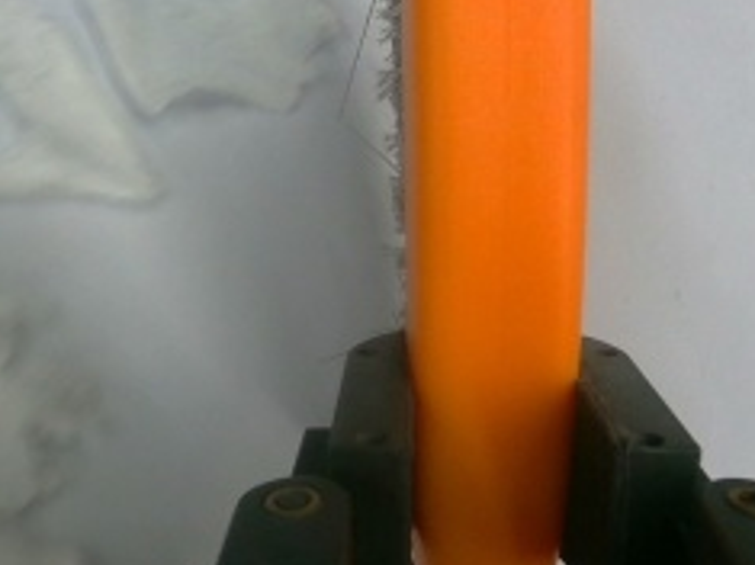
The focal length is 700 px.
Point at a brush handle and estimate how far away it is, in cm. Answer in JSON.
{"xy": [493, 24], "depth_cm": 7.9}
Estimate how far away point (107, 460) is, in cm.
15.4
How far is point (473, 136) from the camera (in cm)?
8.2
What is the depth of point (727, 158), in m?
0.206
